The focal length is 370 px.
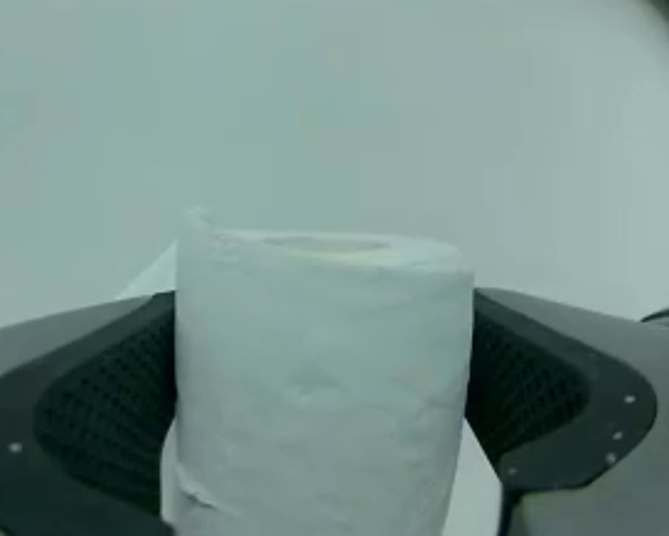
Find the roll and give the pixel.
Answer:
[323, 446]

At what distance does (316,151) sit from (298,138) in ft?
0.105

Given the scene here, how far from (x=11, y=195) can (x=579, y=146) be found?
3.920 ft

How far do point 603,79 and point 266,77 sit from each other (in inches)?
46.78

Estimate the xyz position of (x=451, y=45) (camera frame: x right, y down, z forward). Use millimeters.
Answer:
(257, -449, 661)

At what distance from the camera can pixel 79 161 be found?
388mm

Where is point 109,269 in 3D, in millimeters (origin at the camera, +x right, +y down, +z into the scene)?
(-265, 16, 416)

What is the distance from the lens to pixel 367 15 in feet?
1.850

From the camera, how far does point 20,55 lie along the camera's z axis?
0.333 meters

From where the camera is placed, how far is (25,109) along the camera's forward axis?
0.348 meters

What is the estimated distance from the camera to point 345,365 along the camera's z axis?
0.078 meters

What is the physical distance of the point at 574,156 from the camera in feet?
2.816

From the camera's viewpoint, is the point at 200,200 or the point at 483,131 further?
the point at 483,131

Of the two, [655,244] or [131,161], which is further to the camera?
[655,244]

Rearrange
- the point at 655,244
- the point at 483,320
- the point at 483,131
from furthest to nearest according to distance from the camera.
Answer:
the point at 655,244
the point at 483,131
the point at 483,320

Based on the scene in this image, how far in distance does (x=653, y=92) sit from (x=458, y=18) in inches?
51.04

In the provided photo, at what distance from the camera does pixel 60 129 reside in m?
0.372

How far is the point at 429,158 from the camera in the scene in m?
0.626
